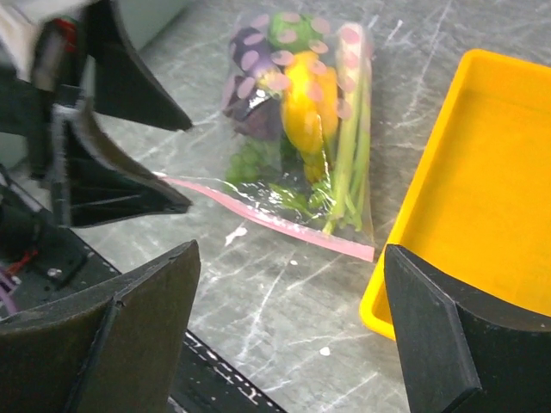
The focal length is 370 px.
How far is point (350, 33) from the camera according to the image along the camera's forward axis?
0.47 meters

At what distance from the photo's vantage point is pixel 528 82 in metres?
0.44

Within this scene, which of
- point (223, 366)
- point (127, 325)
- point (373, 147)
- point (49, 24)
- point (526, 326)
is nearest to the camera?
point (526, 326)

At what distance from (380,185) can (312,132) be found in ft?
0.41

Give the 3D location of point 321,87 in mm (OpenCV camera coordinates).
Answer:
(52, -133, 414)

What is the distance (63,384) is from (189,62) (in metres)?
0.61

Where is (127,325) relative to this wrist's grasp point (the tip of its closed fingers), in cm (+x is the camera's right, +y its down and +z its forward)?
(-4.2, 1.1, -5.6)

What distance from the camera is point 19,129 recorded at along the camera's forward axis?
0.23m

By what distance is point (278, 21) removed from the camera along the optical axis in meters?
0.46

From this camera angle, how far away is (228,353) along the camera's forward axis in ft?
1.39

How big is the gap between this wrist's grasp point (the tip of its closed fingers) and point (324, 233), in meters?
0.25

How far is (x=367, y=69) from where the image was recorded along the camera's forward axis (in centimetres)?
46.8

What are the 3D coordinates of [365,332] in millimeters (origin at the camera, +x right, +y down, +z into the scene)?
(100, 139, 405)

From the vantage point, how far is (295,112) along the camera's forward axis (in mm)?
396

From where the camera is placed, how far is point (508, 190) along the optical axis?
17.05 inches

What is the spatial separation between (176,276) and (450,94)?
42.0 cm

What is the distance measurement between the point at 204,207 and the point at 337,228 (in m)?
0.19

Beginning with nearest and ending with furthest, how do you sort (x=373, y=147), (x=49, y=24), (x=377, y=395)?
(x=49, y=24), (x=377, y=395), (x=373, y=147)

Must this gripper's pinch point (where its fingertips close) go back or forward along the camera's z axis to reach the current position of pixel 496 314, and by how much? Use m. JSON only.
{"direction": "back", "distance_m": 0.077}

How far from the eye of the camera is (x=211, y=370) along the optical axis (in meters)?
0.42

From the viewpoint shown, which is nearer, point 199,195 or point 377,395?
point 377,395

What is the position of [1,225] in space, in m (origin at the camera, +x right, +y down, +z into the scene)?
(-0.315, 0.022, 0.455)

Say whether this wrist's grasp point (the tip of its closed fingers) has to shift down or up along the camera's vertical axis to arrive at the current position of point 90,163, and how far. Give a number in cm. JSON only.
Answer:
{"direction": "up", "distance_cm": 4.4}

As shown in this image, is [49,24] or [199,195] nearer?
[49,24]

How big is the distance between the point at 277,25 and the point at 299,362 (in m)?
0.40

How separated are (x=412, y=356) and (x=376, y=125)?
43.7 cm

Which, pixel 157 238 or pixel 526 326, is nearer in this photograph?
pixel 526 326
